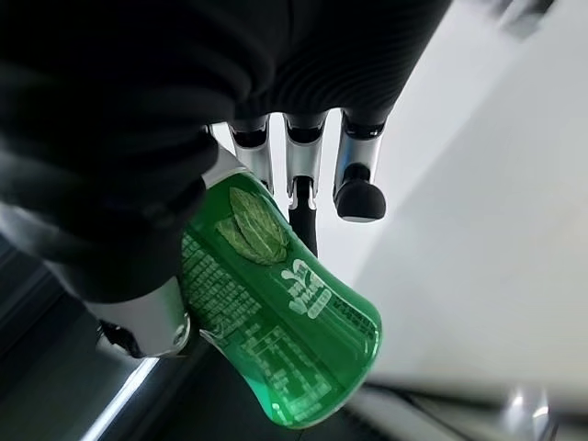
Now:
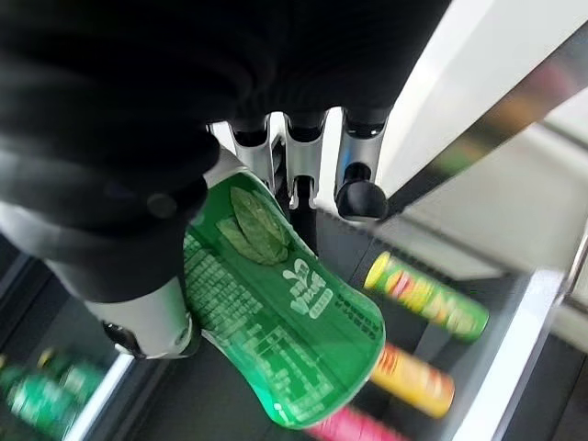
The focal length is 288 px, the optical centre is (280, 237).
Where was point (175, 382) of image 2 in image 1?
out of view
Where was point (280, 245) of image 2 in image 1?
moved
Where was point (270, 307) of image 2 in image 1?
moved
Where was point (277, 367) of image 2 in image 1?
moved
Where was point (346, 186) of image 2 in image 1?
on the gripper
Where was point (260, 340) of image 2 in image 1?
moved
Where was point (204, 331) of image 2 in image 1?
on the gripper
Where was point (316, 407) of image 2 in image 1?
moved
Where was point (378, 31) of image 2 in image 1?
on the gripper
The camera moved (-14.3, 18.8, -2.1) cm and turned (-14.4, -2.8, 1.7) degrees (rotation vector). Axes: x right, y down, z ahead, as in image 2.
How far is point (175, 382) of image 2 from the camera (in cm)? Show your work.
In image 1: out of view, so can't triangulate
Depth by eye ≈ 68.6 cm
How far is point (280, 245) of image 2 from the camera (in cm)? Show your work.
In image 1: it moved, so can't triangulate
Depth by eye ≈ 10.6 cm
